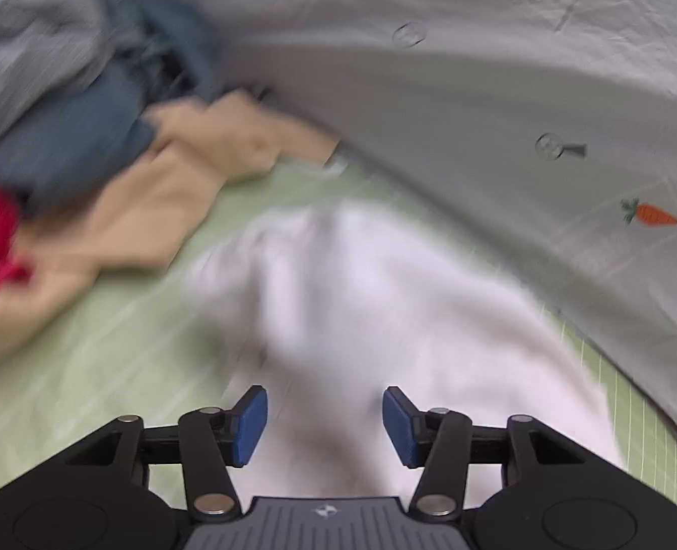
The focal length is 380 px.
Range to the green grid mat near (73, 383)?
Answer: I'd say 20.2 cm.
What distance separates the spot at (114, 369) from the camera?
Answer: Looks like 22.1 cm.
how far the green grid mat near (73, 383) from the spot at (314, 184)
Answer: Roughly 32.2 cm in a straight line.
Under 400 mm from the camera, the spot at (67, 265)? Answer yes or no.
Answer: Yes
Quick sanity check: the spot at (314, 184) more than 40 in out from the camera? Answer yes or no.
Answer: No
